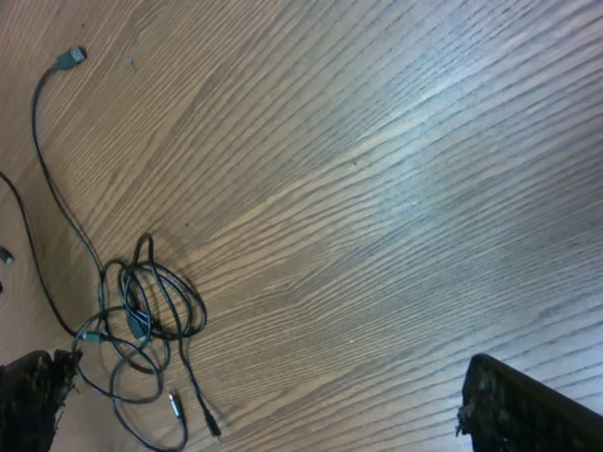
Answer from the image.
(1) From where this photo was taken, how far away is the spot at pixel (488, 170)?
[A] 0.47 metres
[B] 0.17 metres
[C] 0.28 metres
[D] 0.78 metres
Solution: [C]
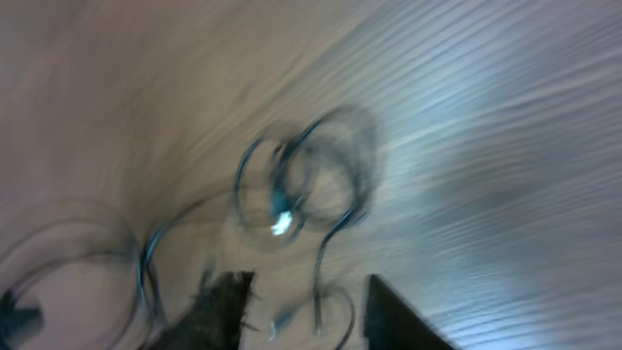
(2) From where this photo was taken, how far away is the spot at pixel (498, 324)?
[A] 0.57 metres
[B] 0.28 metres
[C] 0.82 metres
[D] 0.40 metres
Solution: [B]
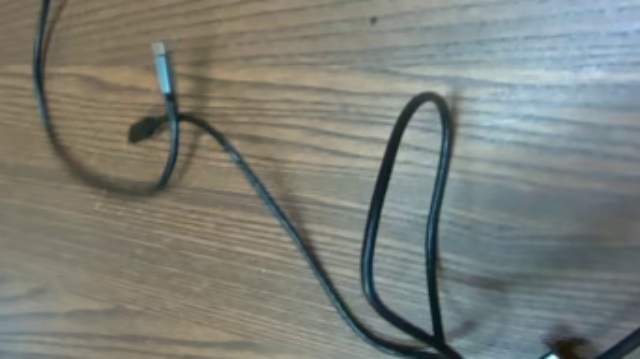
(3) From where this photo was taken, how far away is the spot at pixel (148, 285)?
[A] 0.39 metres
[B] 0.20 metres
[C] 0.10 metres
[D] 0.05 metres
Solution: [A]
